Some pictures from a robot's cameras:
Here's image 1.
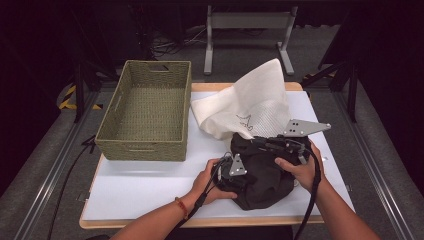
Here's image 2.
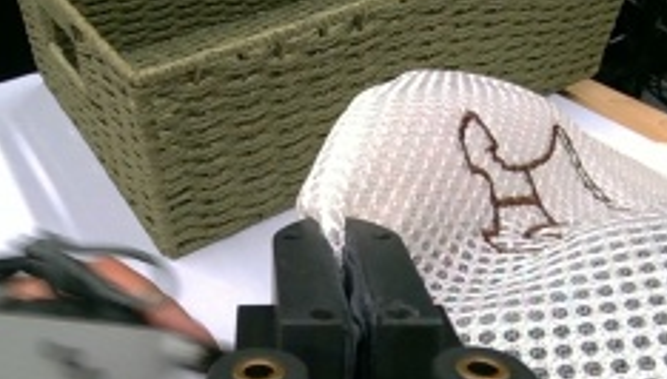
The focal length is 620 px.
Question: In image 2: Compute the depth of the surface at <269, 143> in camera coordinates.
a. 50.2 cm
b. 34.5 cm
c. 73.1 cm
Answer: b

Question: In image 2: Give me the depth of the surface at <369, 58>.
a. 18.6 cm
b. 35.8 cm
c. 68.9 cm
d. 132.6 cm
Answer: b

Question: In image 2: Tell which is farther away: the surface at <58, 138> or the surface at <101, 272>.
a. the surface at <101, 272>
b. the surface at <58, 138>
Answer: b

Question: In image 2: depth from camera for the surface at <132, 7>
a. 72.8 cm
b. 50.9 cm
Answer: b

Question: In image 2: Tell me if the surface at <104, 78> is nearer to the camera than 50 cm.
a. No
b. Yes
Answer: b

